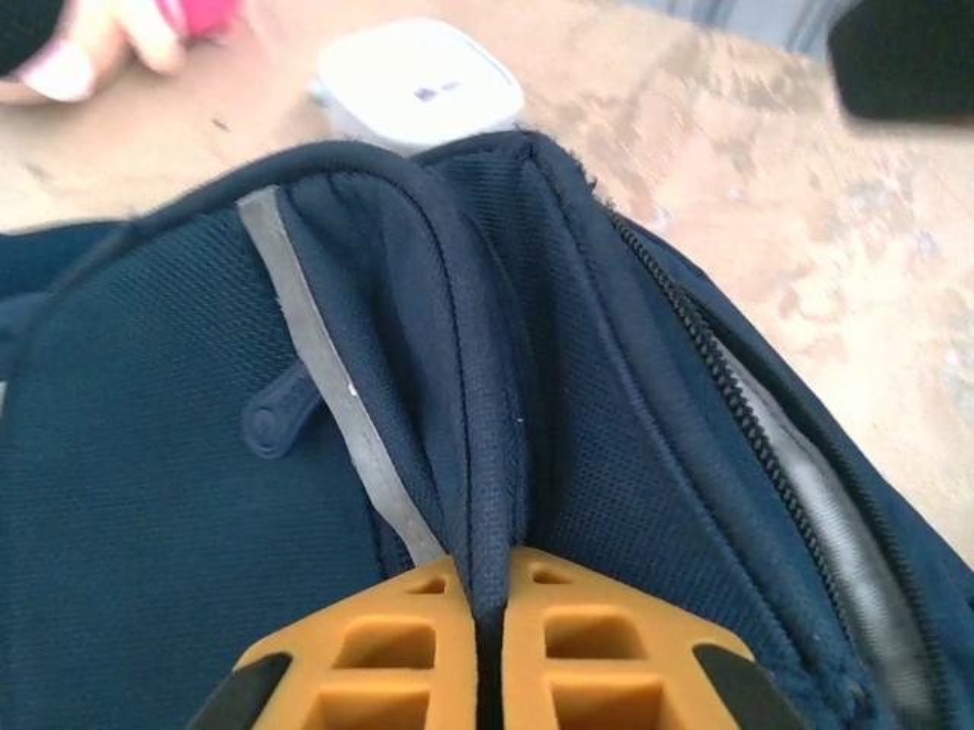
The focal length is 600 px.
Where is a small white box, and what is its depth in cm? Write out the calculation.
Location: (419, 84)
Edge pixels: (326, 106), (500, 63)
Size in the image = √((500 - 326)² + (106 - 63)²) = 179 px
Real size ≈ 9.6 cm
Depth = focal length · real size / size in the image = 600 · 9.6 / 179 = 32.2 cm
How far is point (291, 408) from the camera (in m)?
0.122
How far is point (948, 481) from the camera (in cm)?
25.6
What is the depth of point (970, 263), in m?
0.310
